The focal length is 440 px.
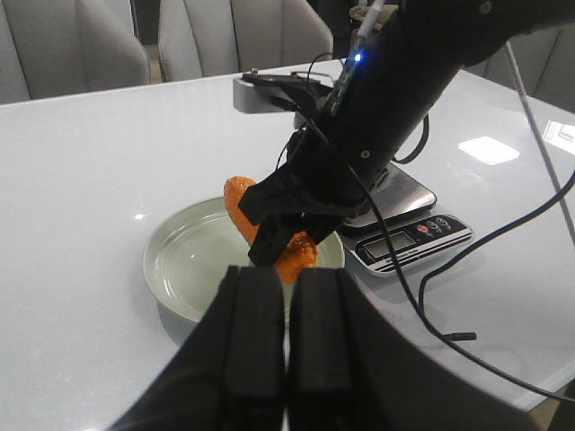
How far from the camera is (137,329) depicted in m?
0.392

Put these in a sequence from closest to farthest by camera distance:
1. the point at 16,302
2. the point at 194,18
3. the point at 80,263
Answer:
the point at 16,302 < the point at 80,263 < the point at 194,18

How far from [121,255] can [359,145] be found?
300mm

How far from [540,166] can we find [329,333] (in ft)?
2.293

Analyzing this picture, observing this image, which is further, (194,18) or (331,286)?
(194,18)

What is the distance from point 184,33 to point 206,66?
0.104 metres

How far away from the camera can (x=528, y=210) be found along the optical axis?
22.63 inches

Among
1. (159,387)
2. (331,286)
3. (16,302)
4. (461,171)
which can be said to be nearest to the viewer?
(159,387)

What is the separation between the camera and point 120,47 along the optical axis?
1.005 meters

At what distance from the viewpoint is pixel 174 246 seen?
0.464m

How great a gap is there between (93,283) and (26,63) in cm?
79.3

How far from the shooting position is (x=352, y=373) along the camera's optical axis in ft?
0.259

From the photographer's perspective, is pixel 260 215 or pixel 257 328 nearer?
pixel 257 328

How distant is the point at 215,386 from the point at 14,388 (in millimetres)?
362

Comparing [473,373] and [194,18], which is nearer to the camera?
[473,373]

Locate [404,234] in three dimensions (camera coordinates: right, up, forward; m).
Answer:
(0.127, -0.043, 0.482)

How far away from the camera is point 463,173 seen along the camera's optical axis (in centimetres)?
64.6

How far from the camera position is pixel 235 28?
1.220m

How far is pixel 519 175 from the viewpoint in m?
0.648

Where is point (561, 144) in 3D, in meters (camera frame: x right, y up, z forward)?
(0.455, 0.085, 0.738)

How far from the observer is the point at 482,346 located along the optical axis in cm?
39.7

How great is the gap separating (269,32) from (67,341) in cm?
103.7

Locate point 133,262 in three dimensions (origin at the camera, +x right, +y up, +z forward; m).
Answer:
(-0.162, -0.070, 0.463)
